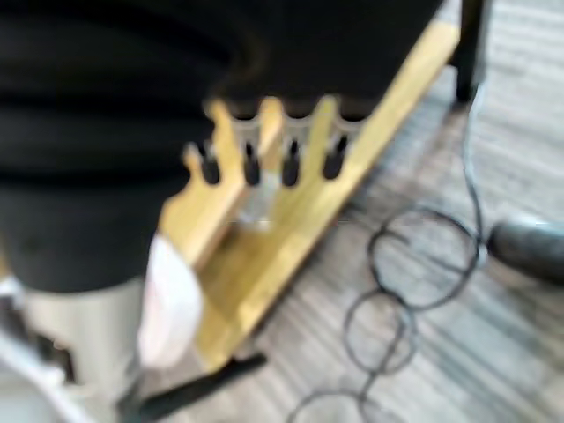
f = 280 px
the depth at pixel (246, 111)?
0.109 meters

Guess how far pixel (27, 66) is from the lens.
0.046 meters

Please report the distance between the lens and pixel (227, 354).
0.430 meters

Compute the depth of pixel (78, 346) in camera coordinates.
0.117 meters

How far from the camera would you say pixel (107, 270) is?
0.091 meters

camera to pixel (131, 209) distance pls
0.075 meters

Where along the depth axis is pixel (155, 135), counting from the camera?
0.065 meters

